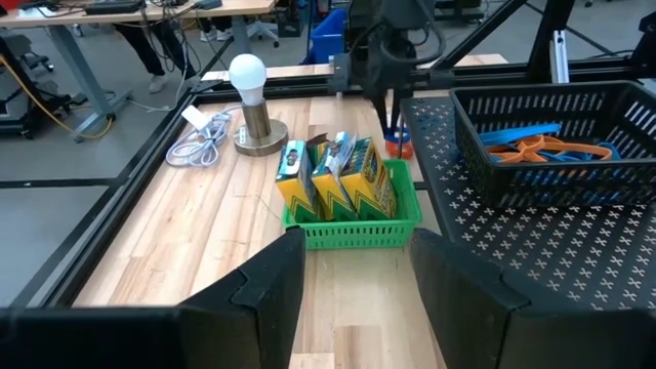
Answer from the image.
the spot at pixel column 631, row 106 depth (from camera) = 278 mm
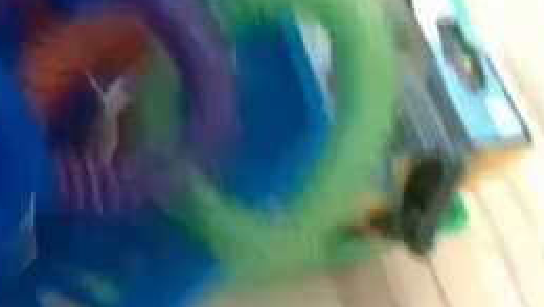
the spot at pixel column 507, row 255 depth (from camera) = 351 mm
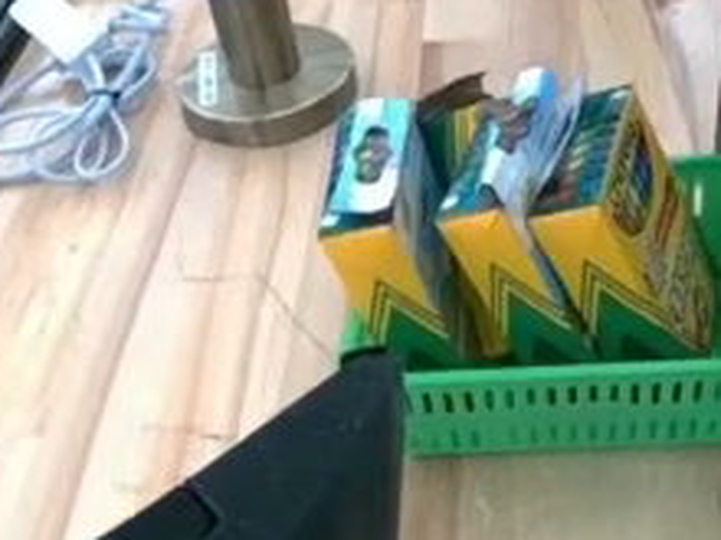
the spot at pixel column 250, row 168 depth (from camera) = 549 mm
